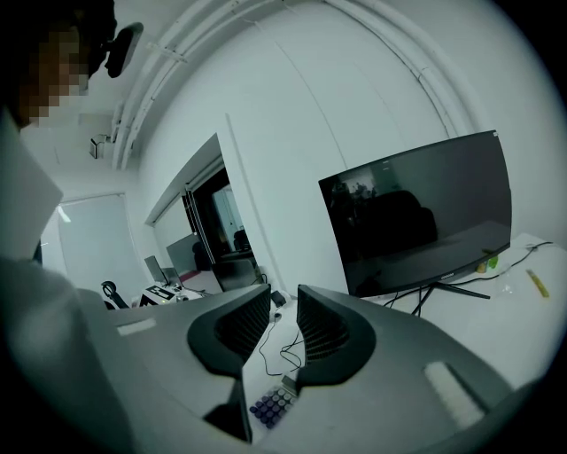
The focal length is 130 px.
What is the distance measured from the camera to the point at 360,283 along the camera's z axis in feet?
1.124

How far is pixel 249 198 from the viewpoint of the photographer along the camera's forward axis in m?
0.674

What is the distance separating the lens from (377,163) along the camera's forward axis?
0.863 feet

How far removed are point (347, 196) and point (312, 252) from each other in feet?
1.198

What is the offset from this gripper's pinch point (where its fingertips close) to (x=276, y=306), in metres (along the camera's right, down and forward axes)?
(-0.022, 0.305, 0.426)

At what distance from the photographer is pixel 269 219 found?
67.0cm

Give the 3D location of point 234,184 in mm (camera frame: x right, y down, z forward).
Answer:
(-268, -216, 691)

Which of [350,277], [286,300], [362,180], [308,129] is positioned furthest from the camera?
[286,300]

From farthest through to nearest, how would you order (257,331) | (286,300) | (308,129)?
1. (286,300)
2. (308,129)
3. (257,331)

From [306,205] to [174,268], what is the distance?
110.0 cm

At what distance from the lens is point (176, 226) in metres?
1.368

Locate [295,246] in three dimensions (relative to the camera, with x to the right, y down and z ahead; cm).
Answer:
(5.8, 10.5, 64.4)

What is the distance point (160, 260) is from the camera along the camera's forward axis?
6.200 ft

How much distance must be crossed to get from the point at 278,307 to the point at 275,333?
4.58 inches

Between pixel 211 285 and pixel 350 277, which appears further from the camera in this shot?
pixel 211 285

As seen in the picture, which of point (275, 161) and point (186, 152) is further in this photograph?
point (186, 152)

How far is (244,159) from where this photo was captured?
2.169 feet

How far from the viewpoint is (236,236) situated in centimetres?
106.5

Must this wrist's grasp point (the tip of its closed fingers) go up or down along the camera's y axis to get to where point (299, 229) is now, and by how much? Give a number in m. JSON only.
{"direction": "up", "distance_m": 0.031}

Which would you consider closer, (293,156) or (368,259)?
(368,259)

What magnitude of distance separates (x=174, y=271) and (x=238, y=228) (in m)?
0.988

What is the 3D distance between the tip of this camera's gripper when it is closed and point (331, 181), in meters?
0.300

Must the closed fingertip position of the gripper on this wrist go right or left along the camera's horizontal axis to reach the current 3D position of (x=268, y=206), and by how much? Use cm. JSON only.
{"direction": "left", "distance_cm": 6.6}

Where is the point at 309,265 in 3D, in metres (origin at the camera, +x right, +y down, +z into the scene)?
(0.127, 0.200, 0.632)

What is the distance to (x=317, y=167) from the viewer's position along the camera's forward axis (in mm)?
539

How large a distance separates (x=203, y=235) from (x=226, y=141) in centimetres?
91.7

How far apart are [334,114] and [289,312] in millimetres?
890
